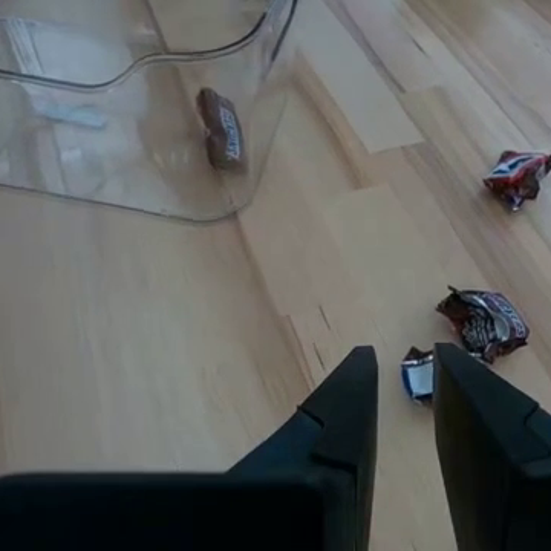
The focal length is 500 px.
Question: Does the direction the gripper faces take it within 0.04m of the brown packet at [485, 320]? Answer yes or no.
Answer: No

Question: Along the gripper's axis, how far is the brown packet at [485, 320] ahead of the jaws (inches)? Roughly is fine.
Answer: 4

